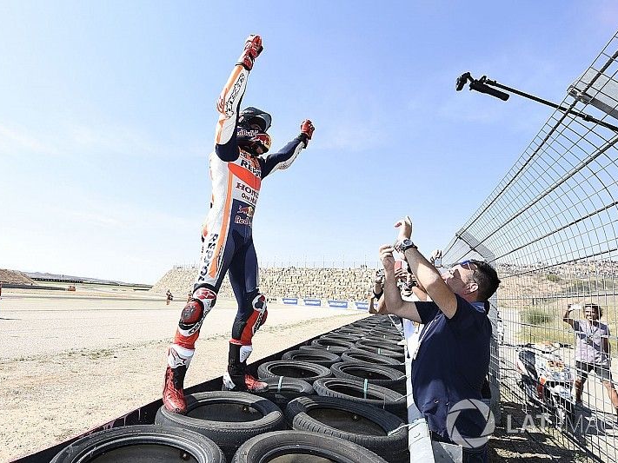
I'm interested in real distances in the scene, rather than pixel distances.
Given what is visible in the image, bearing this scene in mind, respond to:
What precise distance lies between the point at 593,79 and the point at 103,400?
4794 millimetres

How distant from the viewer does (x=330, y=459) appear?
2.13 meters

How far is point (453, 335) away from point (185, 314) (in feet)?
5.96

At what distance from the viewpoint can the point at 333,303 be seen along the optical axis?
40.6m

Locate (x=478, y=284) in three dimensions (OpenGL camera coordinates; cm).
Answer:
(99, -31, -233)

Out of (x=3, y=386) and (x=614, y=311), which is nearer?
(x=614, y=311)

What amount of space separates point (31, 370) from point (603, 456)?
6.40 meters

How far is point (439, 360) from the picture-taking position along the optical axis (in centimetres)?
218

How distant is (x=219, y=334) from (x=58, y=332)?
3697 mm

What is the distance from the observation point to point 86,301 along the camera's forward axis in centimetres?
2351

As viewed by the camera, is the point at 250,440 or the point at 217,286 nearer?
the point at 250,440

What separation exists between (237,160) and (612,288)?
285 centimetres

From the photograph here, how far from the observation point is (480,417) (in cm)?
207

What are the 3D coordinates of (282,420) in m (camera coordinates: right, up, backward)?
(-0.18, -1.23, -2.60)

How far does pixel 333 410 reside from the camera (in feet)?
10.1

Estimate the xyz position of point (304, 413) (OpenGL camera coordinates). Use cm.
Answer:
(-3, -123, -270)

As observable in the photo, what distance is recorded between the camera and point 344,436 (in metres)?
2.35

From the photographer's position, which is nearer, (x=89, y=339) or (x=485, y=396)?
(x=485, y=396)

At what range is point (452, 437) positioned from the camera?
2056mm

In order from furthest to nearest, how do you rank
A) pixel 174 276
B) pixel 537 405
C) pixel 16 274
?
pixel 174 276 → pixel 16 274 → pixel 537 405

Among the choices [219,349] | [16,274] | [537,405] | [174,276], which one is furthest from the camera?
[174,276]

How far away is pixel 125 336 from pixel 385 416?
8126mm

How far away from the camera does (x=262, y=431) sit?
2383 millimetres
